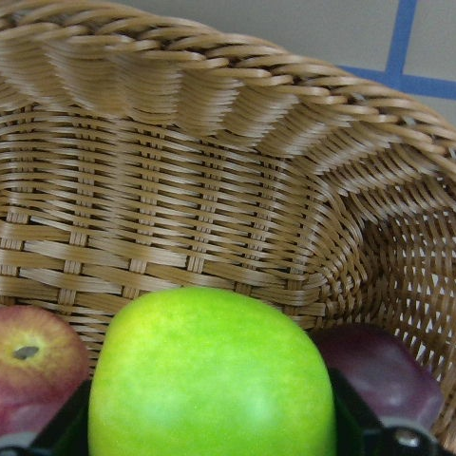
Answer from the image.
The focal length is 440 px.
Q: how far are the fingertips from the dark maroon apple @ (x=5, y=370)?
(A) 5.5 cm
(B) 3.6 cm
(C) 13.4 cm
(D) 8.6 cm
(D)

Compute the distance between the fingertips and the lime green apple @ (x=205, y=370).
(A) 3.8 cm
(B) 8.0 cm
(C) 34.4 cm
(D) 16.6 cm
(A)

